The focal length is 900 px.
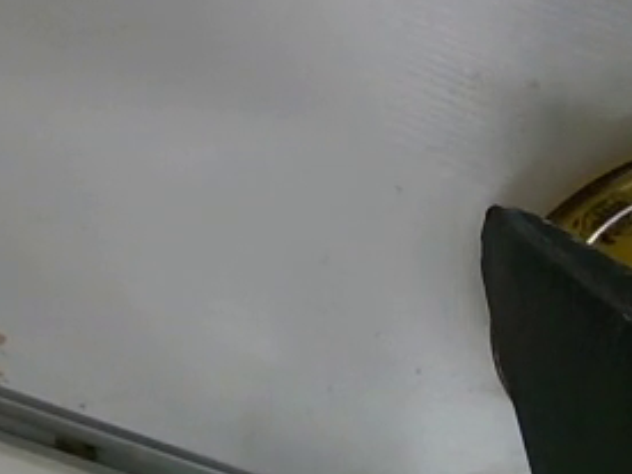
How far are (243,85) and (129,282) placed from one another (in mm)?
97

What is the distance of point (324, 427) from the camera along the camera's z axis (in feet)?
1.219

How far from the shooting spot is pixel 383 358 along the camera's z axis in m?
0.346

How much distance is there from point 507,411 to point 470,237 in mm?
83

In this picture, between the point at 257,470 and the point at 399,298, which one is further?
the point at 257,470

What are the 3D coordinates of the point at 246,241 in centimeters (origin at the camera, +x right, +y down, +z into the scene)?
(-2.5, 0.1, 31.9)

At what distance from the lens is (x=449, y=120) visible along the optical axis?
0.283 metres

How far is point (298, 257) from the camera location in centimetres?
32.1

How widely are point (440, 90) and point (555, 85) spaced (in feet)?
0.112

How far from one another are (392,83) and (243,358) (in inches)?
5.17

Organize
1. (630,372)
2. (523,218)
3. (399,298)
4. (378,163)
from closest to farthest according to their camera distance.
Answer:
(630,372) < (523,218) < (378,163) < (399,298)

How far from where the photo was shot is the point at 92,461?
402mm

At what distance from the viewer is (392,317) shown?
0.334 meters

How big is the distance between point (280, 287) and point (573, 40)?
134mm

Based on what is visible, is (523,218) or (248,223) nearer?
(523,218)

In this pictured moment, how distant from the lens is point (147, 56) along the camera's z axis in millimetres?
278

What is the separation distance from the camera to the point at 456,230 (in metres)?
0.308

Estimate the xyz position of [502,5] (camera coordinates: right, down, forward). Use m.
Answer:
(0.054, -0.067, 0.259)

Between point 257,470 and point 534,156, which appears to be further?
point 257,470

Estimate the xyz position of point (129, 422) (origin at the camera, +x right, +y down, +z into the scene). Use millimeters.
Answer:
(-79, 77, 382)

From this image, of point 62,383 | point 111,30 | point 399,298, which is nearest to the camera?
point 111,30

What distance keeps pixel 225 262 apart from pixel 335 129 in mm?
69

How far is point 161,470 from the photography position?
402mm
